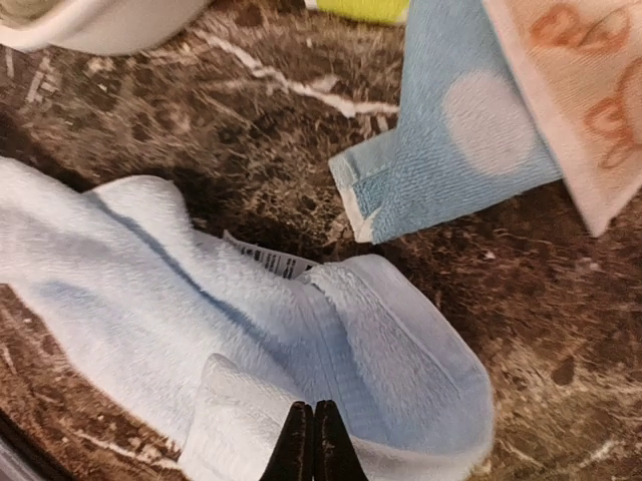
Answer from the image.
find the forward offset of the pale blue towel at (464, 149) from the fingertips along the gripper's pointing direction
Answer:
About 6.6 centimeters.
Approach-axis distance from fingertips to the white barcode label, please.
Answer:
7.5 centimeters ahead.
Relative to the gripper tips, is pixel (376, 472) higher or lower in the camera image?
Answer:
Pixel (376, 472) is lower in the camera image.
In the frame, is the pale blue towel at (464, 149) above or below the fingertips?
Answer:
In the frame, the pale blue towel at (464, 149) is above the fingertips.
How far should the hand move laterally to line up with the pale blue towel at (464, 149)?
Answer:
6.0 centimeters to the right.
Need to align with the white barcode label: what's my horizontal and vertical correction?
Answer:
1.1 centimeters to the left and 0.9 centimeters up, roughly.
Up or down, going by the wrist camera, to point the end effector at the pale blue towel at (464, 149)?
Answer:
I'd say up.
